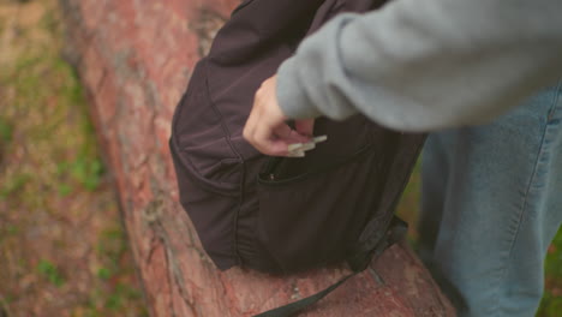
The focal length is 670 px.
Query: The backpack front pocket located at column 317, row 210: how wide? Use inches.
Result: about 7.2 inches
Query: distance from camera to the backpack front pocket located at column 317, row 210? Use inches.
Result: about 42.4 inches
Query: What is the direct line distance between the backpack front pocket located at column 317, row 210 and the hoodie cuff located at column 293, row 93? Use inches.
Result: about 11.2 inches
